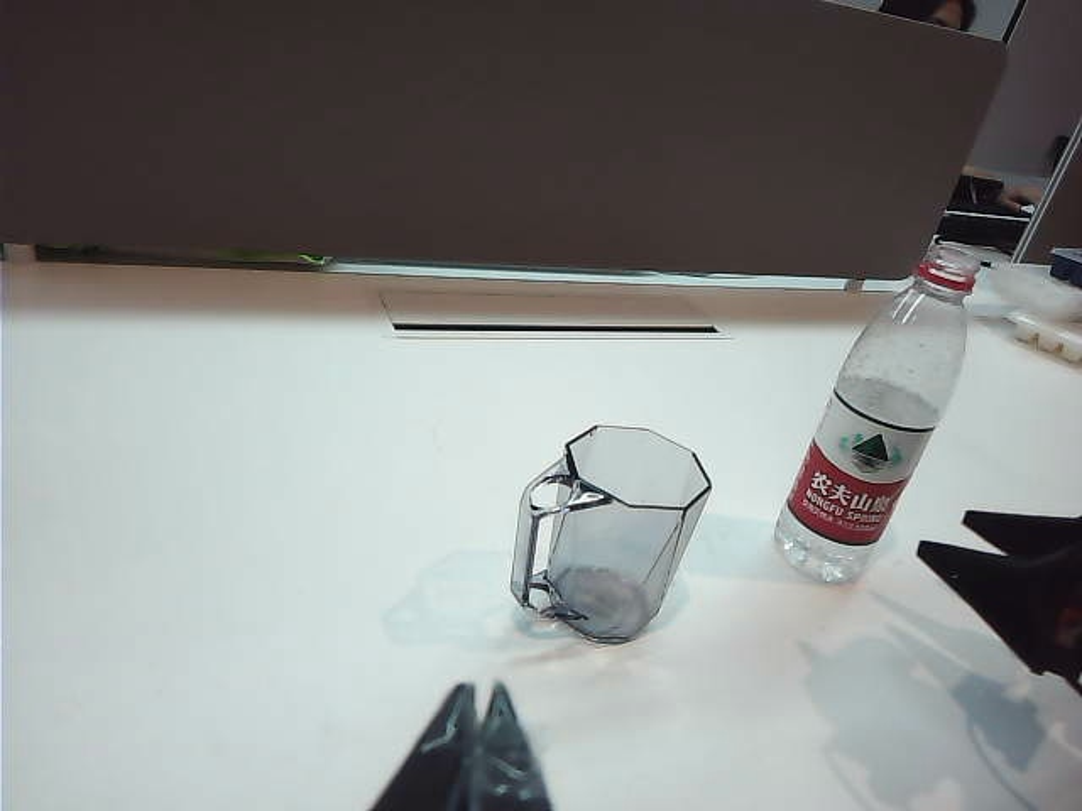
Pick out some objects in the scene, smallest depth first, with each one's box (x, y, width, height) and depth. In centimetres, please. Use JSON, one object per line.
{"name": "clear glass mug", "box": [511, 426, 201, 216], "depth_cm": 39.1}
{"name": "plastic water bottle", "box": [774, 247, 205, 336], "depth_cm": 45.8}

